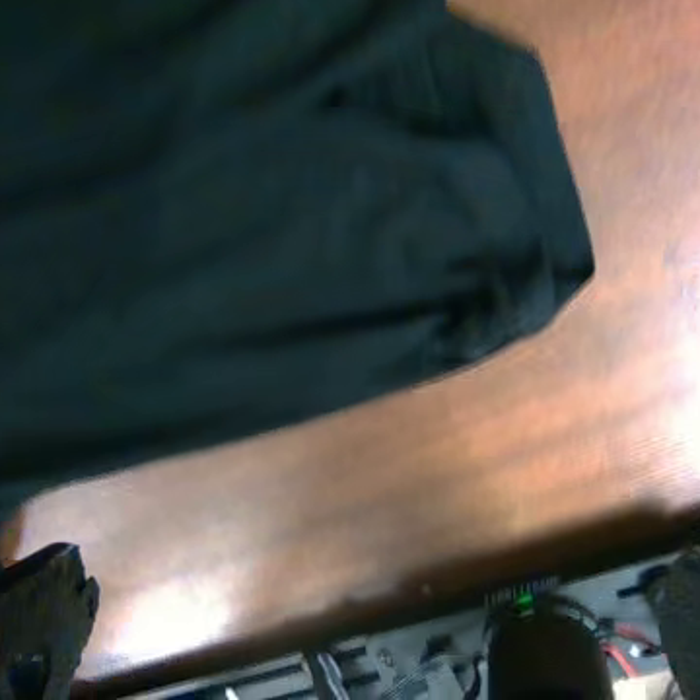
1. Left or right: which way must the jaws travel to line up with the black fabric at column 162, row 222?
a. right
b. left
b.
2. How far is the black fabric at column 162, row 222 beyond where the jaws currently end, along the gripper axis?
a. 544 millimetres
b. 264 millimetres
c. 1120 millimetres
b.
